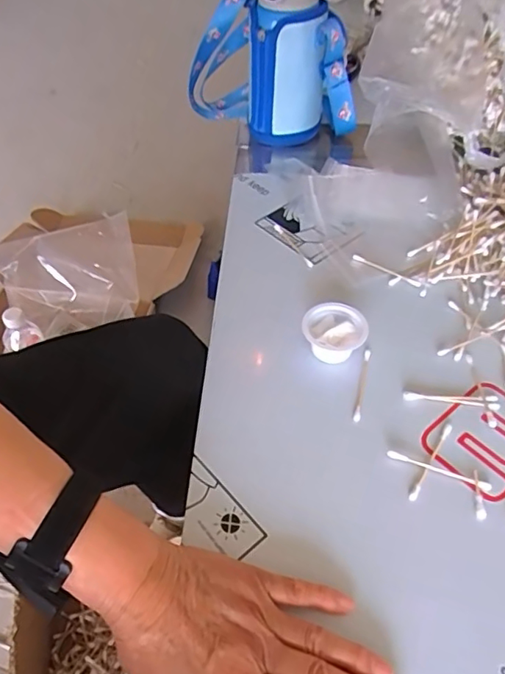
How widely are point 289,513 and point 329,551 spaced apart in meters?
0.037

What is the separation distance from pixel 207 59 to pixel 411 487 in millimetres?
578

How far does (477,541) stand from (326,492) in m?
0.104

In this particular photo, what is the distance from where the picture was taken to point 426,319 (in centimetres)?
49.9

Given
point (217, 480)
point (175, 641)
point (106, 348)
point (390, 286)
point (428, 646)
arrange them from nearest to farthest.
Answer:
point (175, 641) → point (428, 646) → point (217, 480) → point (106, 348) → point (390, 286)

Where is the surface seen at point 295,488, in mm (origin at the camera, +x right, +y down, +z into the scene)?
(32, 114, 407)

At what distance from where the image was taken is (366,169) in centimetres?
62.4

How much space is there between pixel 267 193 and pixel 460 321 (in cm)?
26.5

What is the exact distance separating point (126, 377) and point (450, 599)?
11.43 inches

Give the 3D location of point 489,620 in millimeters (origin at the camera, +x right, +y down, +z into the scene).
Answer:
(148, 178, 345)

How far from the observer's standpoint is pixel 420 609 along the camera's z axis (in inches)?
13.82

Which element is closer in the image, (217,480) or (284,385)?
(217,480)

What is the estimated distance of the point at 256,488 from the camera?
15.99 inches

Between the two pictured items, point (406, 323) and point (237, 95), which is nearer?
point (406, 323)

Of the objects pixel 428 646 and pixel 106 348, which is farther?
pixel 106 348

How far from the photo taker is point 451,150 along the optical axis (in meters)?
0.646

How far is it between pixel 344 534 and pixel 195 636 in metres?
0.128

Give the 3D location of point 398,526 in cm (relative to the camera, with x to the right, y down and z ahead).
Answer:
(10.2, 13.3, 38.3)

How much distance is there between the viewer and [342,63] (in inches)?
25.07

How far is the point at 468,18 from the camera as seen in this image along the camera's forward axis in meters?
0.561

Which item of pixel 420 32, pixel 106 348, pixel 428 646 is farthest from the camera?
pixel 420 32

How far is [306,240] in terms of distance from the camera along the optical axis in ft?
1.890

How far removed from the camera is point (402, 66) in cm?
61.6
